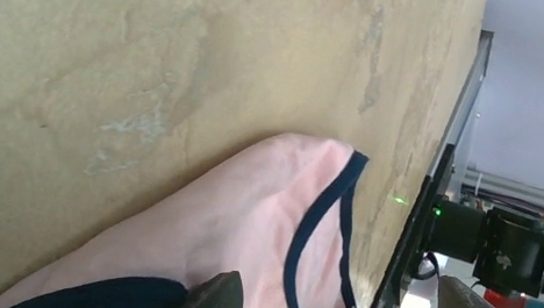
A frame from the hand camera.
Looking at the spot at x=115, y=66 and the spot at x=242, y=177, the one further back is the spot at x=242, y=177.
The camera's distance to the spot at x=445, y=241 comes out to 52.7 cm.
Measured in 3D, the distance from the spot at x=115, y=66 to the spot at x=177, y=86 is 2.1 cm.
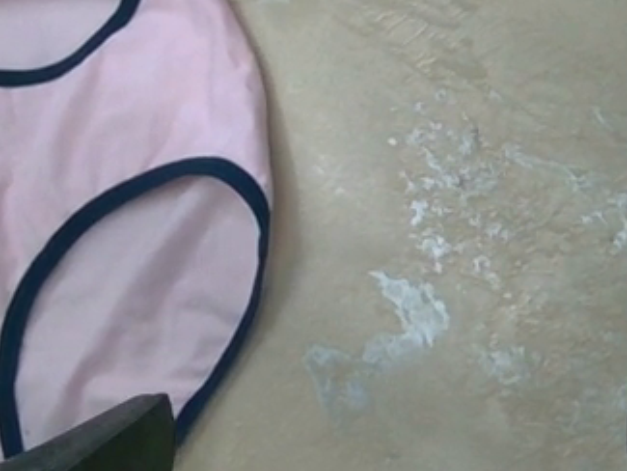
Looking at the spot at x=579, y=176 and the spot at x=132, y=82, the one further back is the spot at x=132, y=82.
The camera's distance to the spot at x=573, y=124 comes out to 29.0 cm.
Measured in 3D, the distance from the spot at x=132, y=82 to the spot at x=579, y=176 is 18.1 cm.
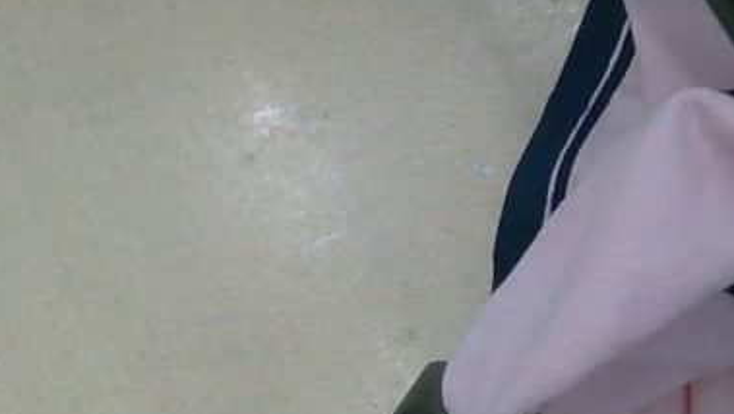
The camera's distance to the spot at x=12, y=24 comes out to 25.3 cm.
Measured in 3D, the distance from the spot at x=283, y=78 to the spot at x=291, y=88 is 0.3 cm.
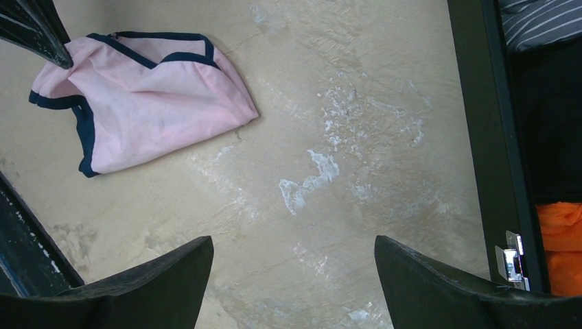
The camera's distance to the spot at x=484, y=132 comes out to 17.8 cm.
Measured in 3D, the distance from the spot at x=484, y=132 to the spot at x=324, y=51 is 14.5 cm.
